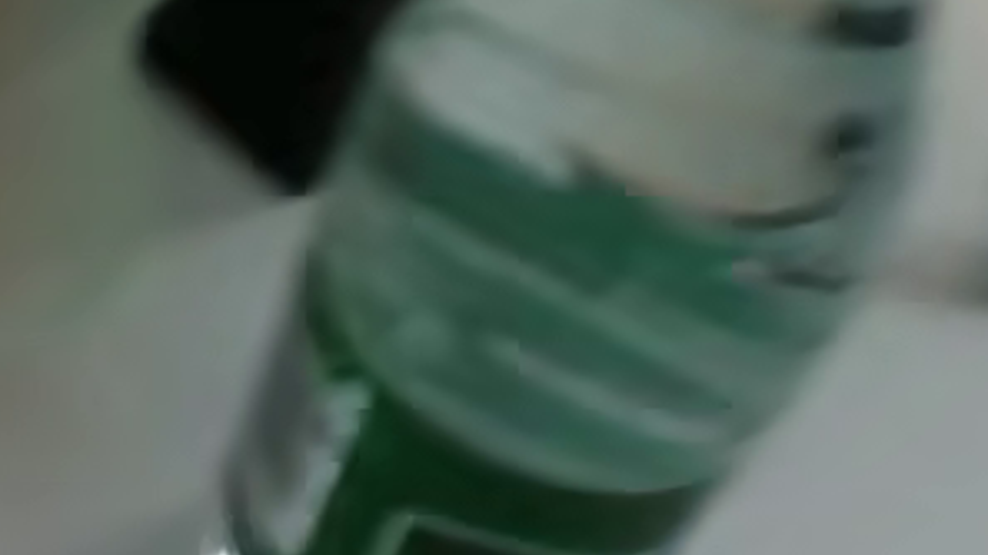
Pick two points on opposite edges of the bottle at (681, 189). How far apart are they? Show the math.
Physical size: about 5.6 cm
Endpoints: (384, 47), (864, 278)
Apparent size = sqrt((864 - 384)^2 + (278 - 47)^2) = 533 px
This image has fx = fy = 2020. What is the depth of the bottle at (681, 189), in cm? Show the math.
Distance from the camera = focal length * physical size / apparent size = 2020 * 5.6 / 533 = 21.2 cm
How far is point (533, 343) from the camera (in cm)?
21.6
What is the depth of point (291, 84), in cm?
34.4
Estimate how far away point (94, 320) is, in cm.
33.0
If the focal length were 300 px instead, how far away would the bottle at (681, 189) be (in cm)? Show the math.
Distance from the camera = focal length * physical size / apparent size = 300 * 5.6 / 533 = 3.2 cm
